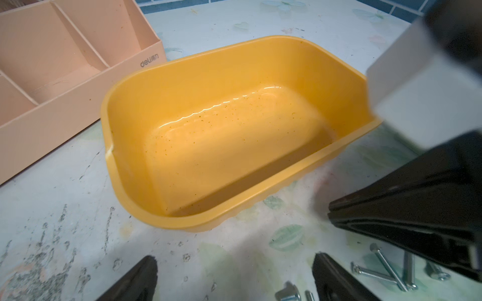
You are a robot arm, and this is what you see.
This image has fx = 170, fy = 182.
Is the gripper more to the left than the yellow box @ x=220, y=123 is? no
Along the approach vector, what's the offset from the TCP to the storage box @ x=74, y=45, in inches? That'd be 7.3 in.
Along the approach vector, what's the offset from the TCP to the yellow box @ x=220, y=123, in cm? Approximately 15.4 cm.
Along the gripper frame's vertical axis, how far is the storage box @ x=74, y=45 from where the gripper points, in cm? The gripper should go 11.3 cm up.
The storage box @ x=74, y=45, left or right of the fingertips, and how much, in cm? My estimate is 20.2 cm to the left.
